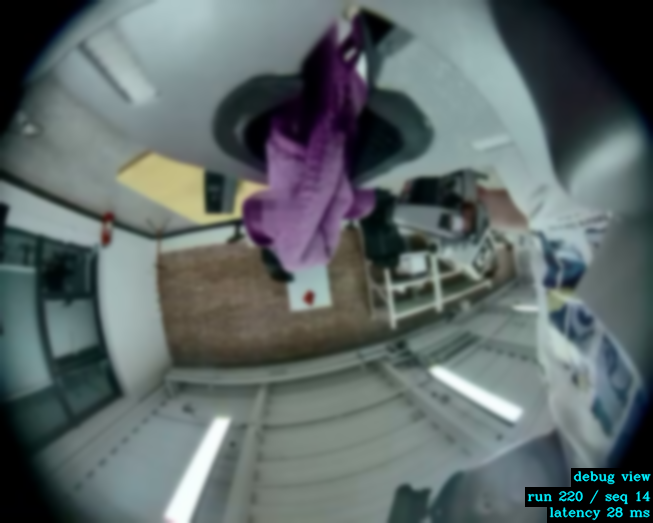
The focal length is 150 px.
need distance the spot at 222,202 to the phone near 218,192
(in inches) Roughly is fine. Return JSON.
{"answer_in": 2}
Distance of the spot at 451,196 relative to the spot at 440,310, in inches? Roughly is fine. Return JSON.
{"answer_in": 110}
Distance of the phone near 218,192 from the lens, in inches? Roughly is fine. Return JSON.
{"answer_in": 18}
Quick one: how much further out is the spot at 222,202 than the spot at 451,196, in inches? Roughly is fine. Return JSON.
{"answer_in": 14}
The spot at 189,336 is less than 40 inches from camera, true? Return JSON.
{"answer": false}
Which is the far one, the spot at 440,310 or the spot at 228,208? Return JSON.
{"answer": "spot at 440,310"}
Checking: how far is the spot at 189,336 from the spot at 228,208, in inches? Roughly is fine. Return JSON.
{"answer_in": 111}
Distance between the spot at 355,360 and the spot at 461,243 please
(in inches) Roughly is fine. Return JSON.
{"answer_in": 97}
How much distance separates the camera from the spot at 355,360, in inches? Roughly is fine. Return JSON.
{"answer_in": 82}
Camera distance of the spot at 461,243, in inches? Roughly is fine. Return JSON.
{"answer_in": 6}
